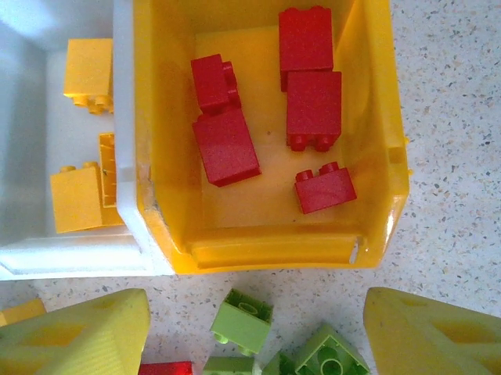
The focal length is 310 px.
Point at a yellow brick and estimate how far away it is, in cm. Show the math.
Pixel: (89, 60)
Endpoints: (88, 39), (88, 109)
Size in the image = 109 - 39 = 70 px
Actual size ≈ 4.5 cm
Distance = focal length × actual size / size in the image = 310 × 4.5 / 70 = 19.9 cm
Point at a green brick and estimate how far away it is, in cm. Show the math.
Pixel: (243, 322)
Endpoints: (217, 312), (267, 334)
Size in the image = √((267 - 217)² + (334 - 312)²) = 55 px
Actual size ≈ 3.1 cm
Distance = focal length × actual size / size in the image = 310 × 3.1 / 55 = 17.5 cm
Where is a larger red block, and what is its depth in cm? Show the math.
Pixel: (305, 30)
Endpoints: (279, 49), (331, 47)
Size in the image = √((331 - 279)² + (49 - 47)²) = 52 px
Actual size ≈ 3.1 cm
Distance = focal length × actual size / size in the image = 310 × 3.1 / 52 = 18.5 cm
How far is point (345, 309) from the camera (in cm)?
20.2
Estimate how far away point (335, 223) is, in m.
0.20
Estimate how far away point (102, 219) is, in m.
0.19
